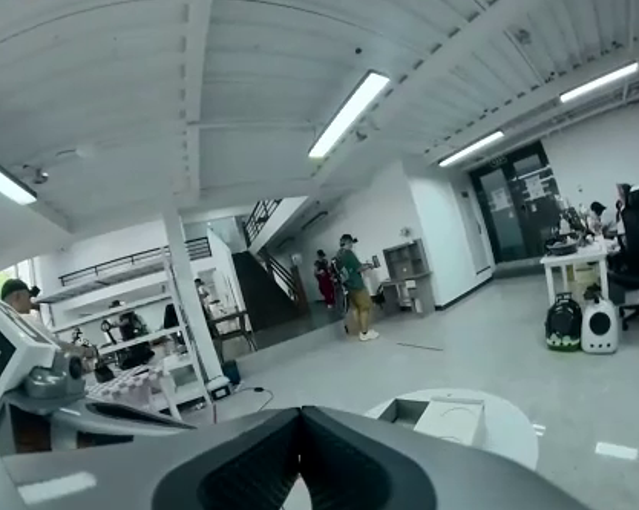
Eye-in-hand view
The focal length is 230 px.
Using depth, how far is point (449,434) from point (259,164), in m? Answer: ~3.34 m
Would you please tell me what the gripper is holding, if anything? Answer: Nothing
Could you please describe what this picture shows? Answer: A wide-angle view of a bright indoor workspace with white walls, several people, desks, a staircase and a gripper at the bottom edge.
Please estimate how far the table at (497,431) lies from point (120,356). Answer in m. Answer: ~4.28 m
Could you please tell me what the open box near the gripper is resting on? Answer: A round white surface
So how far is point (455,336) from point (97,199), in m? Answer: ~4.69 m
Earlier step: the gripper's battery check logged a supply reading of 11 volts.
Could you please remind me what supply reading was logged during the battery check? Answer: 11 volts
